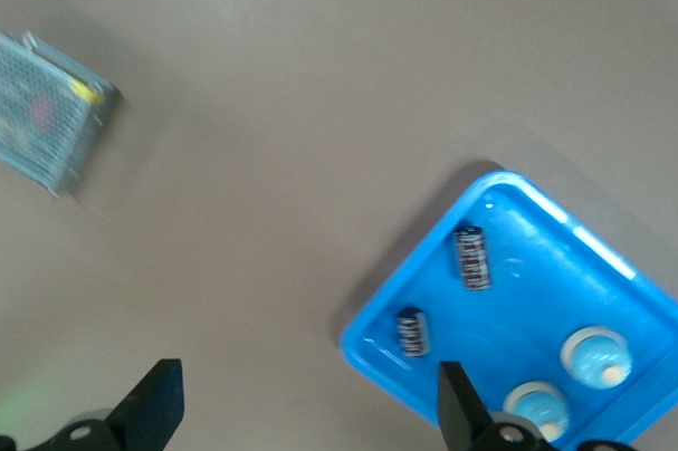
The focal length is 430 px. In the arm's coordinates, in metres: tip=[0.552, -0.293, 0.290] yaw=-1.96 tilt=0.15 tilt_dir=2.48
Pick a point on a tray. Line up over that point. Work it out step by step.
Tray: pixel (423, 255)
Where the gripper would land: (338, 214)
Gap right in the image ≈ 0.085 m
Gap up in the image ≈ -0.034 m
Image right, in the arm's axes = (cos(yaw), sin(yaw)) = (cos(-1.96), sin(-1.96)) = (-0.379, -0.925)
Image up, in the arm's axes = (-sin(yaw), cos(yaw)) = (0.925, -0.379)
Move = gap right × image right + gap up × image up = 0.085 × (-0.379, -0.925) + (-0.034) × (0.925, -0.379) = (-0.064, -0.066) m
New position = tip + move = (0.552, -0.293) + (-0.064, -0.066) = (0.488, -0.359) m
Distance to move = √((-0.064)² + (-0.066)²) = 0.092 m
Lined up before the move (within 0.02 m)? 0.092 ≥ 0.02, so no
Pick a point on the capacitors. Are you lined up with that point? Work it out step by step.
Capacitors: pixel (411, 330)
Where the gripper would land: (338, 214)
Gap right in the image ≈ 0.075 m
Gap up in the image ≈ -0.119 m
Image right, in the arm's axes = (cos(yaw), sin(yaw)) = (cos(-1.96), sin(-1.96)) = (-0.379, -0.925)
Image up, in the arm's axes = (-sin(yaw), cos(yaw)) = (0.925, -0.379)
Move = gap right × image right + gap up × image up = 0.075 × (-0.379, -0.925) + (-0.119) × (0.925, -0.379) = (-0.139, -0.024) m
New position = tip + move = (0.552, -0.293) + (-0.139, -0.024) = (0.413, -0.317) m
Distance to move = √((-0.139)² + (-0.024)²) = 0.141 m
Lined up (within 0.02 m)? 0.141 ≥ 0.02, so no
